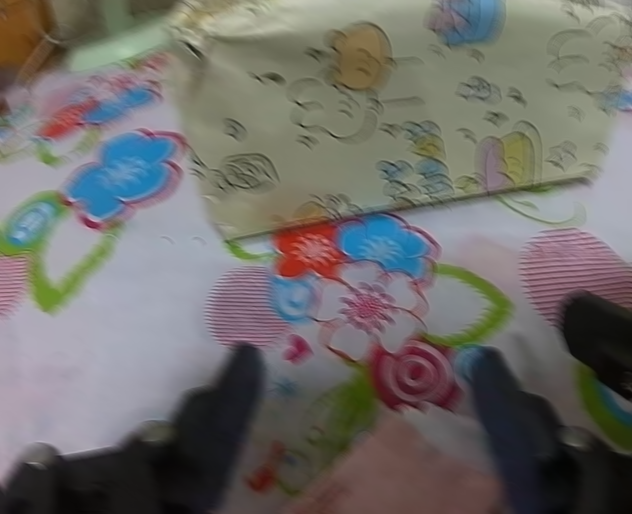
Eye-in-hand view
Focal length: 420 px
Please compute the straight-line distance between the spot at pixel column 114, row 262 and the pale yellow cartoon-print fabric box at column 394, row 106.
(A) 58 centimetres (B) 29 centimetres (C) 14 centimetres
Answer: (C)
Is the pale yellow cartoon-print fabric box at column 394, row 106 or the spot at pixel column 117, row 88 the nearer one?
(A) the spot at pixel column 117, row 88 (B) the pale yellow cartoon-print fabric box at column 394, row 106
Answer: (B)
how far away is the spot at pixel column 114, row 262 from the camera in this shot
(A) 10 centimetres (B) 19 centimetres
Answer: (B)
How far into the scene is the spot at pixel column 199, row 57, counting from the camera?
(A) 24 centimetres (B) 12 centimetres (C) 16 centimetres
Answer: (B)
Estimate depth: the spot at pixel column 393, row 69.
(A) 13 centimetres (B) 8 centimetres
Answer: (A)
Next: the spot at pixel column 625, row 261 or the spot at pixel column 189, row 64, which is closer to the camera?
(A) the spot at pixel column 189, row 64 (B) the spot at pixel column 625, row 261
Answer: (A)
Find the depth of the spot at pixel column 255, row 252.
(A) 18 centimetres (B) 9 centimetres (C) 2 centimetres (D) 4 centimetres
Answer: (A)
